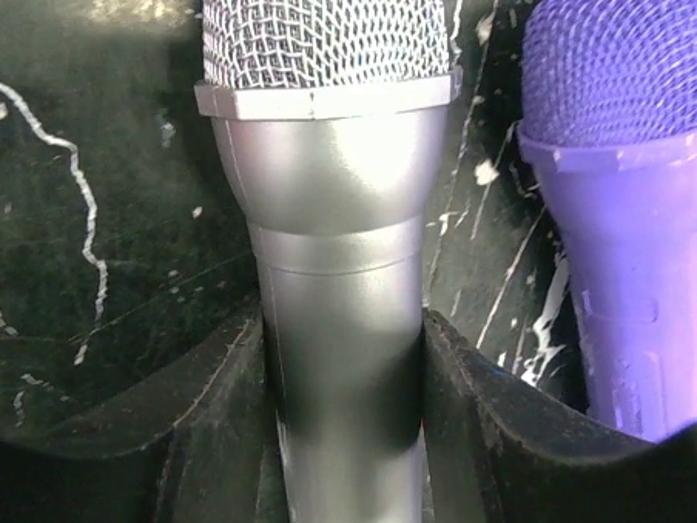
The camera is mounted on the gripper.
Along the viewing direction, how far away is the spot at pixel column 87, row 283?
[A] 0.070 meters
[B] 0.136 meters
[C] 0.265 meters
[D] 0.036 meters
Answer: [B] 0.136 meters
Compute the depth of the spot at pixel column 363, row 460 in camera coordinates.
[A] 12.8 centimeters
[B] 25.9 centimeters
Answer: [A] 12.8 centimeters
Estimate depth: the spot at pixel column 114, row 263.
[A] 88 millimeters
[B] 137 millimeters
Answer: [B] 137 millimeters
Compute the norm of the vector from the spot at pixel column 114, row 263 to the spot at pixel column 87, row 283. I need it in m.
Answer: 0.008 meters
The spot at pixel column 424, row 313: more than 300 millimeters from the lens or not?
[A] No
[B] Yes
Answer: [A] No
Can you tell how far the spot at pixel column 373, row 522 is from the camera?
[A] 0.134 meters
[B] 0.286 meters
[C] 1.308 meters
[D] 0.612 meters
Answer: [A] 0.134 meters
